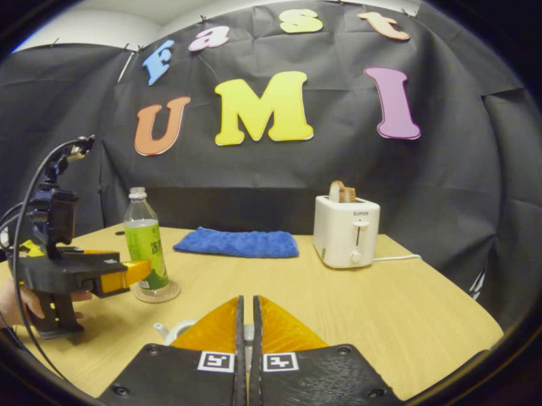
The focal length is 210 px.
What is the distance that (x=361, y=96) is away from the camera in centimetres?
54.9

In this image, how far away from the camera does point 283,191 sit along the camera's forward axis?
0.68m

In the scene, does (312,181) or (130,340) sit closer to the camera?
(130,340)

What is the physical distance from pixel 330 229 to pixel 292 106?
1.615 feet

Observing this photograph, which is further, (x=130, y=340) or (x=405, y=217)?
(x=405, y=217)

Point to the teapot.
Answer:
(188, 324)

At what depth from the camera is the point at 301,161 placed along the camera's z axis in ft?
2.14

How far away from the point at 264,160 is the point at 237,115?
232 millimetres

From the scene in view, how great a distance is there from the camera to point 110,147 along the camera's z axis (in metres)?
0.82

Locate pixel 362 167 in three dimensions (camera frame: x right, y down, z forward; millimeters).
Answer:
(295, -129, 597)

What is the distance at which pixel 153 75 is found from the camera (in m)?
0.79

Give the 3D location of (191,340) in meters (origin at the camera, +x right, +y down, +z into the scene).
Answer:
(-0.038, 0.078, 0.074)

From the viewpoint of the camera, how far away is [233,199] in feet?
2.36

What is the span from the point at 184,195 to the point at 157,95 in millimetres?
640

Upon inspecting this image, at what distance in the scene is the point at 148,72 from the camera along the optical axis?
795mm

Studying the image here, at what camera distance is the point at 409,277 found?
13.54 inches

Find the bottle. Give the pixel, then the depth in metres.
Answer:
(144, 247), 0.270 metres

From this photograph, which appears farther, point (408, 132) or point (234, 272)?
point (408, 132)

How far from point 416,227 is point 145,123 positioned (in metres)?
1.26
